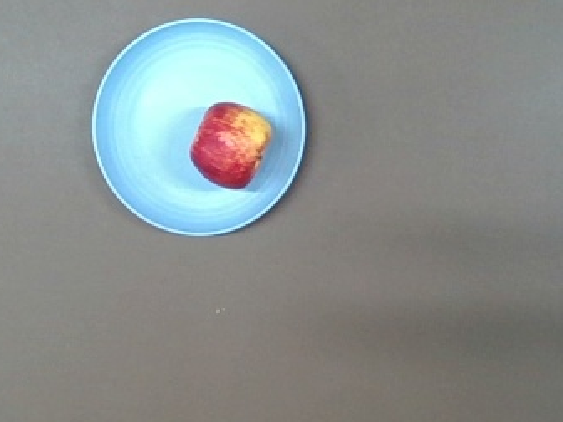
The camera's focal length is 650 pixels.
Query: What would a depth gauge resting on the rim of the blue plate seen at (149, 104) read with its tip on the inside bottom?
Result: around 0.8 inches
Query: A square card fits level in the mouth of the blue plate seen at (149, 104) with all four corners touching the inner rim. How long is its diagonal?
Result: around 7.3 inches
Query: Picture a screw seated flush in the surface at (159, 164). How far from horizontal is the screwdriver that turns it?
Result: around 85 degrees
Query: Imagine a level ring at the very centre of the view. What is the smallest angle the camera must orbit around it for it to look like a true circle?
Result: around 5 degrees
